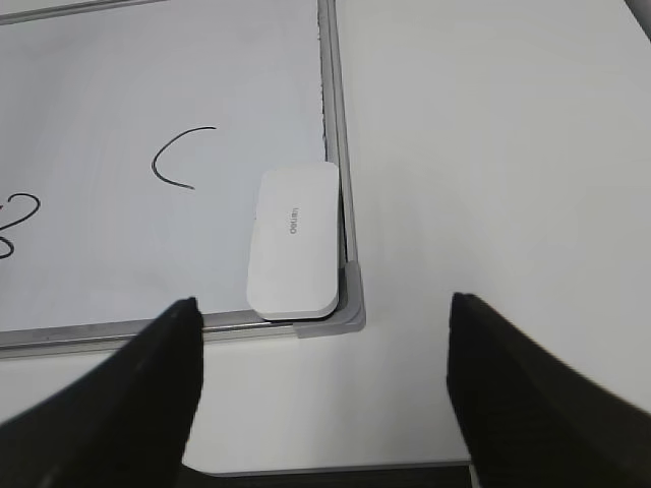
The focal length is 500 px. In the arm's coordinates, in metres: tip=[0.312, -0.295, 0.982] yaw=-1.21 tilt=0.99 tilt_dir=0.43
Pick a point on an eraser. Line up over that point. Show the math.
Eraser: pixel (295, 241)
Spot straight below the gripper: (353, 449)
Offset right in the picture ≈ -0.031 m
Offset up in the picture ≈ 0.125 m
Picture right, in the arm's axes = (cos(yaw), sin(yaw)) = (cos(-1.21), sin(-1.21)) = (0.353, -0.936)
Picture up, in the arm's axes = (-sin(yaw), cos(yaw)) = (0.936, 0.353)
Move = offset right × picture right + offset up × picture up = -0.031 × (0.353, -0.936) + 0.125 × (0.936, 0.353) = (0.106, 0.073) m
Target = tip + move = (0.312, -0.295) + (0.106, 0.073) = (0.418, -0.222) m
Distance to move = √(0.106² + 0.073²) = 0.129 m
Already lined up (within 0.02 m)? 0.129 ≥ 0.02, so no
